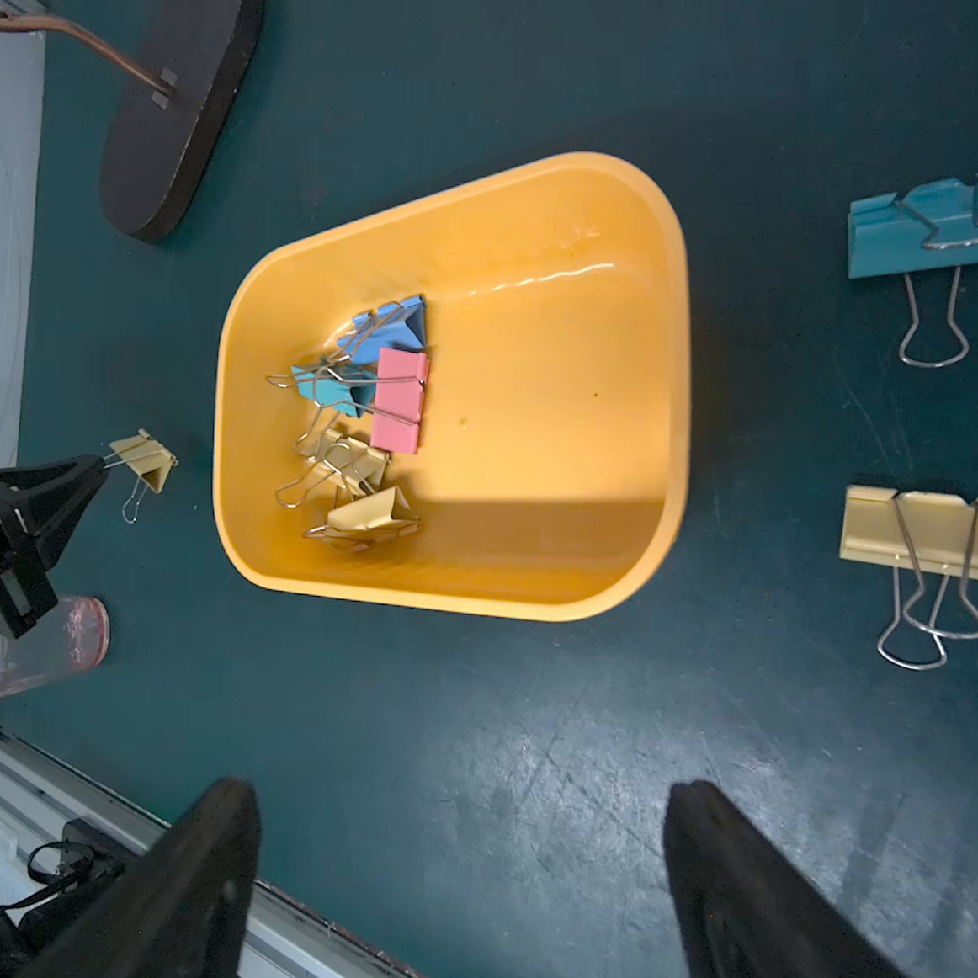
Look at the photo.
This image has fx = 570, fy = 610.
The axial distance from the jaws to the pink binder clip at pixel x=395, y=429 is two hundred thirty-one millimetres.
The axial distance from the jaws to the blue clip at pixel x=950, y=225 is one hundred fifty-two millimetres.
Getting the TCP in line with the blue clip at pixel x=950, y=225 takes one hundred seventy-two millimetres right and seventy-eight millimetres up.
For alignment with the pink binder clip at pixel x=395, y=429, the direction of travel is left.
